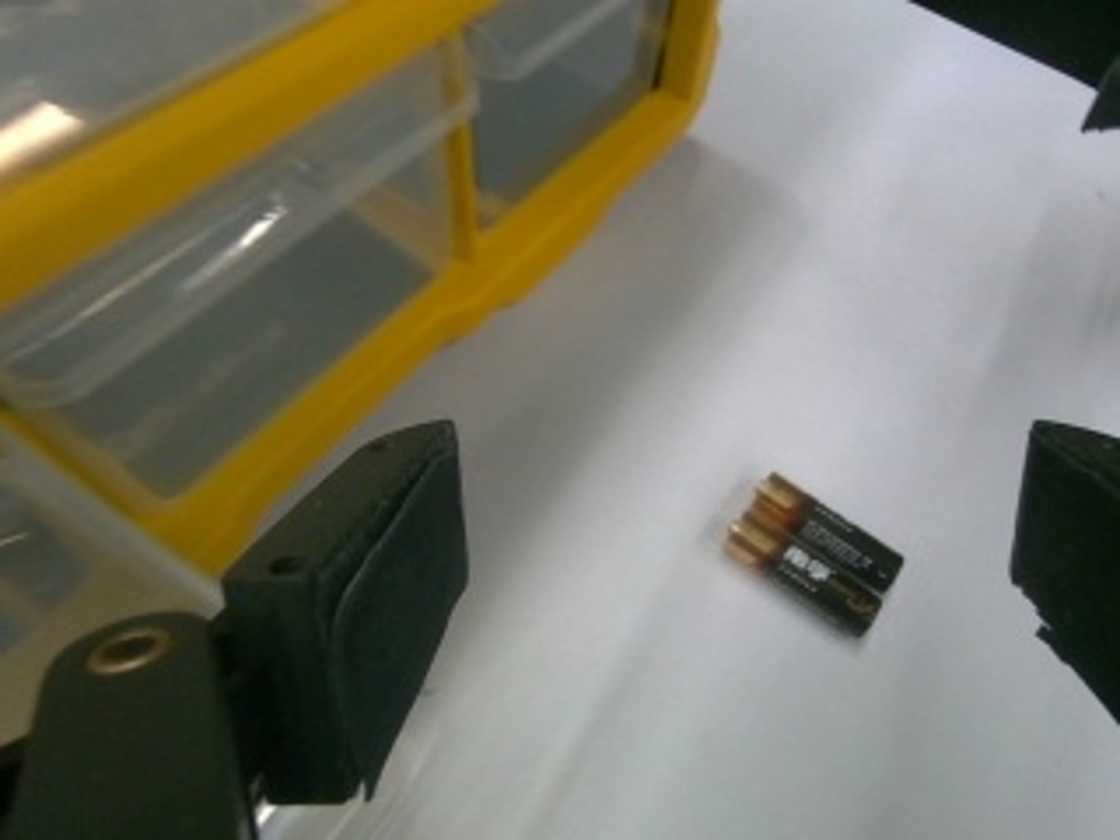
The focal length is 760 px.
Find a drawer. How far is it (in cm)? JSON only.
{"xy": [250, 253], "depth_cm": 15.1}
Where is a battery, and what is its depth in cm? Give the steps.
Position in the image: (785, 505)
Edge pixels: (758, 487), (895, 577)
Span in pixels = √((895 − 758)² + (577 − 487)²) = 164 px
True span ≈ 4.9 cm
Depth = focal length × true span ÷ span in pixels = 760 × 4.9 ÷ 164 = 22.7 cm
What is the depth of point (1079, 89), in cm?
40.5
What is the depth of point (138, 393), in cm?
16.4
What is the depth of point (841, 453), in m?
0.27
